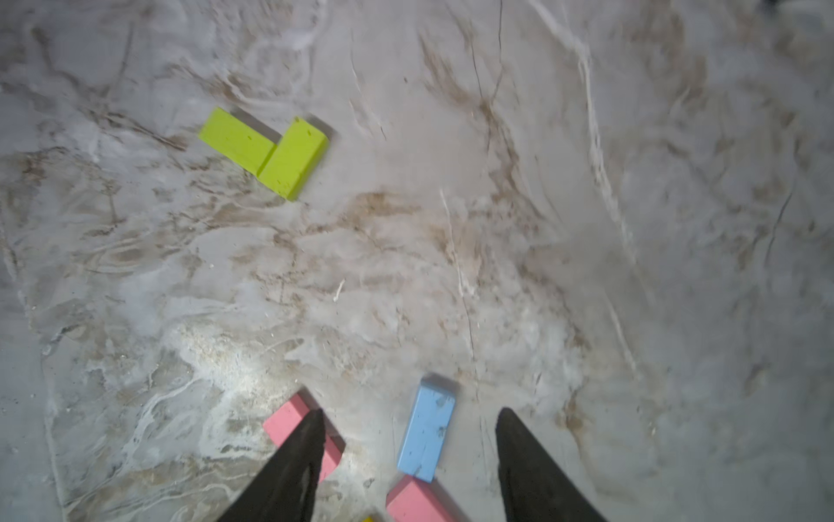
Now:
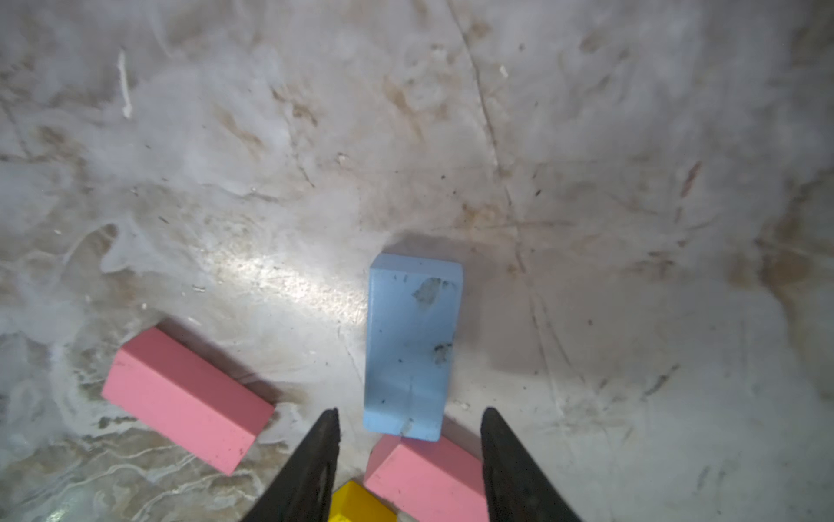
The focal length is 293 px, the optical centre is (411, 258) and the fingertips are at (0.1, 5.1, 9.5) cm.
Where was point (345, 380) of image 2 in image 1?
[385, 443]
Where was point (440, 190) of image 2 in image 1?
[450, 360]
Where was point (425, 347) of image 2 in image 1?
[435, 427]
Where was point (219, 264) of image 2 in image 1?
[345, 368]
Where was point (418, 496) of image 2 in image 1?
[414, 517]
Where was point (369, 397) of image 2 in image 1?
[404, 449]
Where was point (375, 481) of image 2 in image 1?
[393, 505]
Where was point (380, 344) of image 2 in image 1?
[416, 421]
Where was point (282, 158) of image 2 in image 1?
[391, 332]
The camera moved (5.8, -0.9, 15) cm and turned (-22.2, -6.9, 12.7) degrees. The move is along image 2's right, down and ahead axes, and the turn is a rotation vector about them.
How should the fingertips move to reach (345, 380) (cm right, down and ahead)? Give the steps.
Same point in image 1: (385, 443)
Lens distortion: small
With the camera's turn undone = (385, 443) rotated by (22.2, 6.9, -12.7) degrees = (446, 308)
Disparity in x = 446 - 345 = 101 px
Pixels from centre = 446 - 411 = 35 px
Depth = (focal length * move right - pixels from centre * move ahead) / disparity = (293 * 5.8 - 35 * 15) / 101 = (1699.4 - 525) / 101 = 1174.4 / 101 = 11.6 cm
Right of the camera ≈ -2.6 cm
Down from the camera ≈ 4.5 cm
Offset = (right, down, depth) - fingertips = (-2.6, 4.5, 11.6) - (0.1, 5.1, 9.5) = (-2.7, -0.6, 2.1) cm
Is that point where the fingertips would close? no
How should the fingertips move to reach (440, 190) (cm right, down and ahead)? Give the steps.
Same point in image 1: (450, 360)
Lens distortion: small
With the camera's turn undone = (450, 360) rotated by (22.2, 6.9, -12.7) degrees = (493, 230)
Disparity in x = 493 - 440 = 53 px
Pixels from centre = 493 - 411 = 82 px
Depth = (focal length * move right - pixels from centre * move ahead) / disparity = (293 * 5.8 - 82 * 15) / 53 = (1699.4 - 1230) / 53 = 469.4 / 53 = 8.9 cm
Right of the camera ≈ 0.9 cm
Down from the camera ≈ -1.9 cm
Offset = (right, down, depth) - fingertips = (0.9, -1.9, 8.9) - (0.1, 5.1, 9.5) = (0.8, -7.0, -0.6) cm
Is that point where the fingertips would close? no
